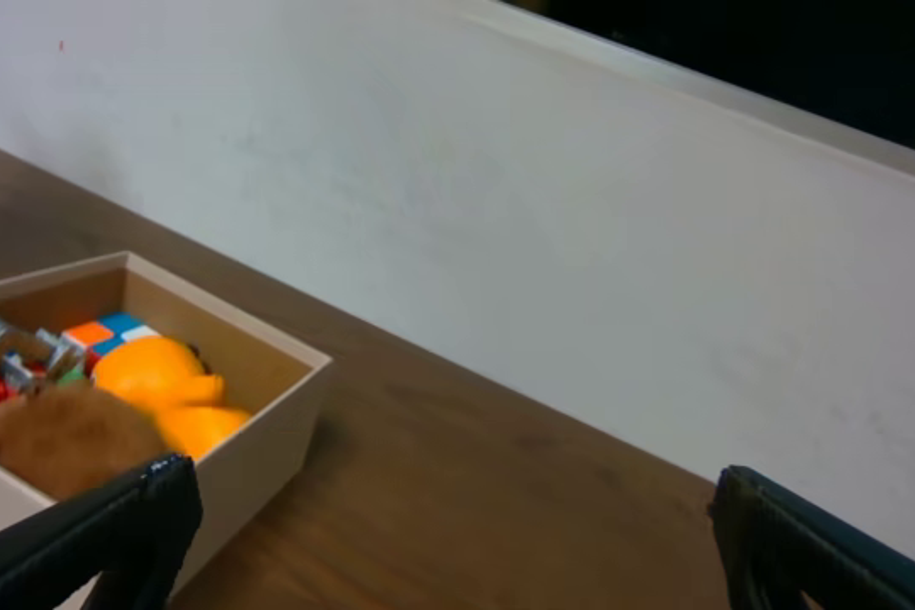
[INFO] Euclidean distance to the brown toy near x=66, y=434 from fingertips: 24.6 centimetres
[INFO] end effector to the yellow toy near x=153, y=373 axial: 22.3 centimetres
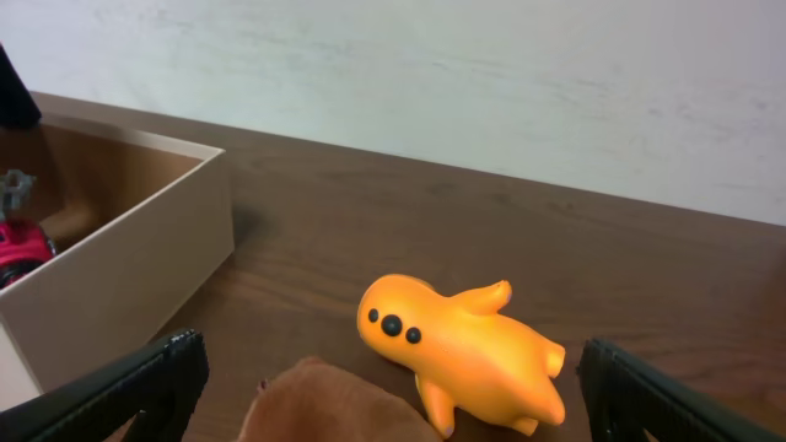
[INFO] Euclidean distance to the brown soft toy near x=321, y=405 from fingertips: 11.7 centimetres
[INFO] end effector to the orange toy near x=482, y=360 axial: 10.8 centimetres
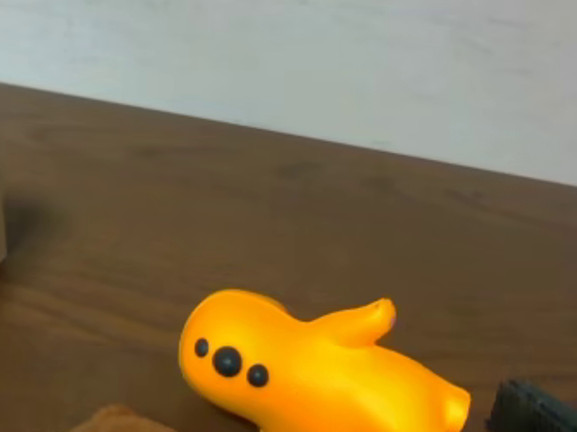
[INFO] Euclidean distance to the orange toy from fingertips: 15.9 centimetres
